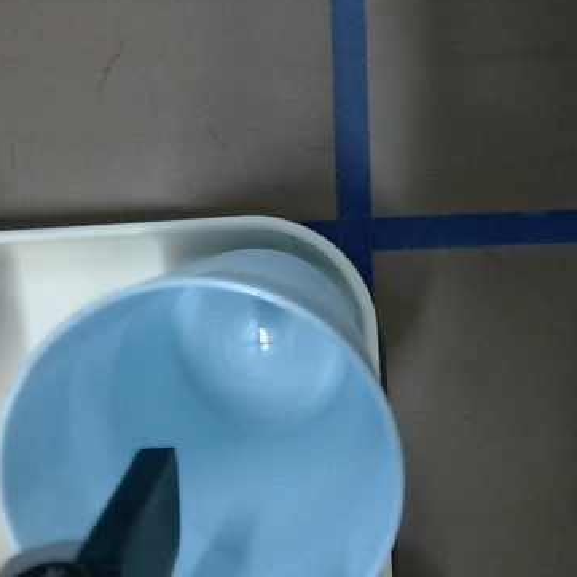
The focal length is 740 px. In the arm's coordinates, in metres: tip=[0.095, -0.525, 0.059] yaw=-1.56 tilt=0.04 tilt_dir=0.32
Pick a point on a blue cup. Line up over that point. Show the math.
Blue cup: at (230, 361)
Where the gripper would land: (410, 462)
Gap right in the image ~ -0.050 m
Gap up in the image ~ 0.005 m
Image right, in the arm's axes = (cos(yaw), sin(yaw)) = (cos(-1.56), sin(-1.56)) = (0.011, -1.000)
Image up, in the arm's axes = (-sin(yaw), cos(yaw)) = (1.000, 0.011)
Move = gap right * image right + gap up * image up = -0.050 * (0.011, -1.000) + 0.005 * (1.000, 0.011) = (0.004, 0.050) m
New position = tip + move = (0.095, -0.525) + (0.004, 0.050) = (0.099, -0.475) m
Length of the move = sqrt(0.004**2 + 0.050**2) = 0.050 m
Lined up before the move (within 0.02 m)? 0.050 >= 0.02, so no
